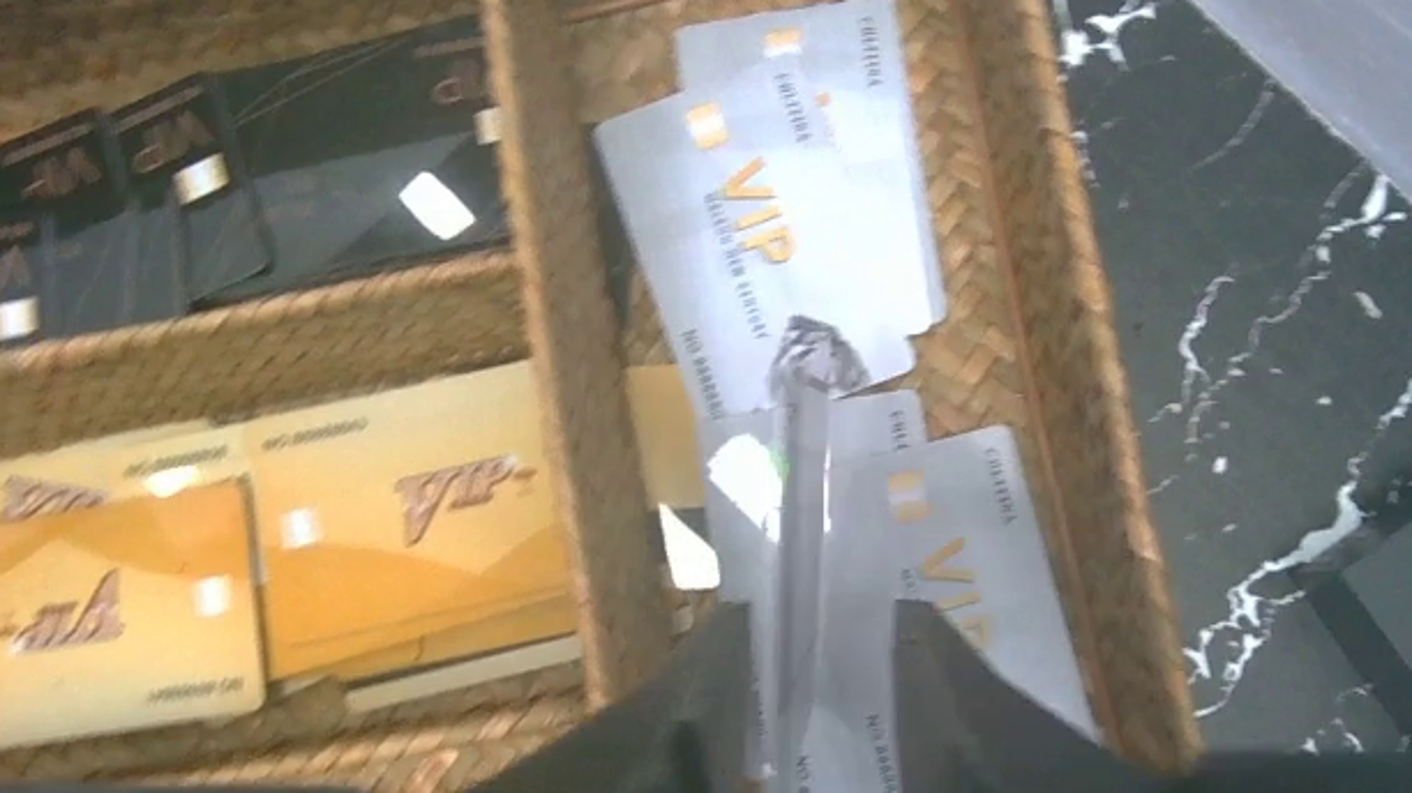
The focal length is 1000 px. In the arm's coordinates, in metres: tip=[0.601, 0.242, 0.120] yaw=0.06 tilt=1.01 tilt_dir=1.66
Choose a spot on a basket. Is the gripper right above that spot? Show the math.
Basket: pixel (545, 275)
Where the gripper would land: (811, 617)
Offset right in the image ≈ -0.047 m
Offset up in the image ≈ 0.064 m
Image right, in the arm's axes = (cos(yaw), sin(yaw)) = (cos(0.06), sin(0.06)) = (0.998, 0.060)
Image up, in the arm's axes = (-sin(yaw), cos(yaw)) = (-0.060, 0.998)
Move = offset right × image right + offset up × image up = -0.047 × (0.998, 0.060) + 0.064 × (-0.060, 0.998) = (-0.051, 0.061) m
Target = tip + move = (0.601, 0.242) + (-0.051, 0.061) = (0.550, 0.303) m
Length of the move = √((-0.051)² + 0.061²) = 0.080 m
Lined up (within 0.02 m)? 0.080 ≥ 0.02, so no
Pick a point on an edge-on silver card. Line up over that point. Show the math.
Edge-on silver card: pixel (790, 505)
Where the gripper would land: (811, 617)
Offset right in the image ≈ -0.005 m
Offset up in the image ≈ 0.026 m
Image right, in the arm's axes = (cos(yaw), sin(yaw)) = (cos(0.06), sin(0.06)) = (0.998, 0.060)
Image up, in the arm's axes = (-sin(yaw), cos(yaw)) = (-0.060, 0.998)
Move = offset right × image right + offset up × image up = -0.005 × (0.998, 0.060) + 0.026 × (-0.060, 0.998) = (-0.007, 0.026) m
Target = tip + move = (0.601, 0.242) + (-0.007, 0.026) = (0.594, 0.268) m
Length of the move = √((-0.007)² + 0.026²) = 0.027 m
Lined up already (within 0.02 m)? 0.027 ≥ 0.02, so no
